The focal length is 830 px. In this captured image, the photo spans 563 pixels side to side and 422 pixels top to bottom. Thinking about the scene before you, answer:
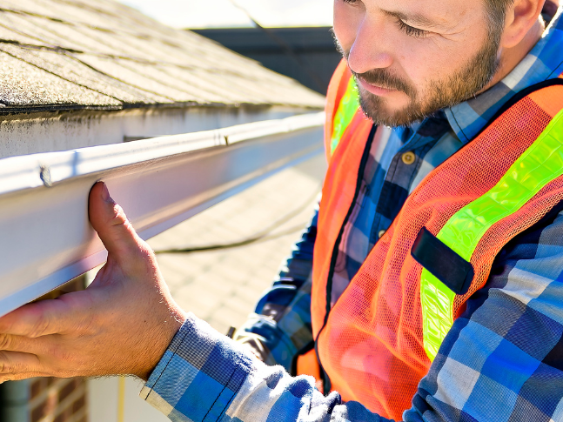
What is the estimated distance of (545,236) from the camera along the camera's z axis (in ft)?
3.77

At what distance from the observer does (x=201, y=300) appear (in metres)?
2.59

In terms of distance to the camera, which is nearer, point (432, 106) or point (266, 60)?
point (432, 106)

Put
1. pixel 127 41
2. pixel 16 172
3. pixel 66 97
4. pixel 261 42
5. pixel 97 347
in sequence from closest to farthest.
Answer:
pixel 16 172 → pixel 97 347 → pixel 66 97 → pixel 127 41 → pixel 261 42

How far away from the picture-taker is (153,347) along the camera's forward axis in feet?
3.54

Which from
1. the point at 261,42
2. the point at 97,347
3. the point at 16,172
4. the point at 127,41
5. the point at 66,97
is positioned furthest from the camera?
the point at 261,42

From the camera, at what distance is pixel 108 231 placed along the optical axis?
1.06 meters

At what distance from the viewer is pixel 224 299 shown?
8.95 feet

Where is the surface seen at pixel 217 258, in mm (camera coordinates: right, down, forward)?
(-238, 181, 3282)

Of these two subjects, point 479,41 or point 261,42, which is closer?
point 479,41

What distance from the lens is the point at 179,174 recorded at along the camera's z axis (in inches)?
56.5

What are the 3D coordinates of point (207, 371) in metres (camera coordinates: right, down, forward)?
(-0.09, 0.20, 1.09)

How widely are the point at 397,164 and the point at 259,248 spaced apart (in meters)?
2.16

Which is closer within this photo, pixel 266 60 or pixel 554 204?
pixel 554 204

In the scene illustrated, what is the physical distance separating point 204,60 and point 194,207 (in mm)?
2550

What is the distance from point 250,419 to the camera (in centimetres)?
109

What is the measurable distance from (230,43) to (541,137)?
7075mm

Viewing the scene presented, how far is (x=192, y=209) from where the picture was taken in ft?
5.06

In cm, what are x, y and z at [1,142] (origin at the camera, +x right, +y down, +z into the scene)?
(-34, -9, 106)

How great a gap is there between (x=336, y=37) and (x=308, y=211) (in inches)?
114

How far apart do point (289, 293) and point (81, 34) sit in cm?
108

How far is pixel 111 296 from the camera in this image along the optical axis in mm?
1027

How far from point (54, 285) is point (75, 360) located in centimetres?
10
